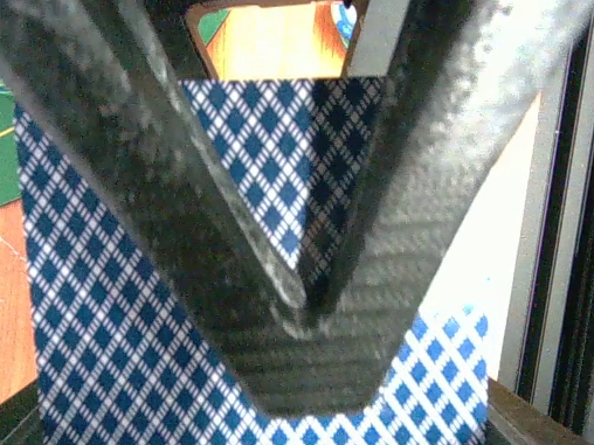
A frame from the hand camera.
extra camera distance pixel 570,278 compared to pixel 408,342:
177 mm
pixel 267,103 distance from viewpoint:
58 mm
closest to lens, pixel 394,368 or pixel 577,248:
pixel 394,368
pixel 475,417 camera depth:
66 mm
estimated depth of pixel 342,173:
61 mm
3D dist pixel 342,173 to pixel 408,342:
25 mm
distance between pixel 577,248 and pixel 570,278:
16 mm
